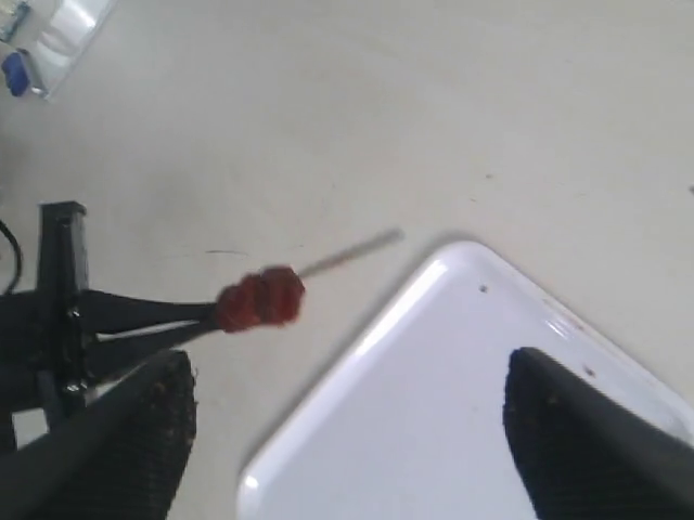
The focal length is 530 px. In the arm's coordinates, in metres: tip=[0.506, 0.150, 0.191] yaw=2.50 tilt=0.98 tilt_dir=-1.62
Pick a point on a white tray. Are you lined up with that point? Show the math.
White tray: at (396, 438)
Going straight down, the gripper lands at: (607, 436)
Error right in the picture ≈ -0.124 m
Error up in the picture ≈ 0.001 m
Picture right, in the arm's axes = (cos(yaw), sin(yaw)) = (cos(2.50), sin(2.50)) = (-0.801, 0.598)
Picture up, in the arm's axes = (-sin(yaw), cos(yaw)) = (-0.598, -0.801)
Move = error right × picture right + error up × picture up = -0.124 × (-0.801, 0.598) + 0.001 × (-0.598, -0.801) = (0.099, -0.075) m
Goal = tip + move = (0.506, 0.150) + (0.099, -0.075) = (0.605, 0.075) m
Distance to move = √(0.099² + (-0.075)²) = 0.124 m
Lined up (within 0.02 m)? 0.124 ≥ 0.02, so no
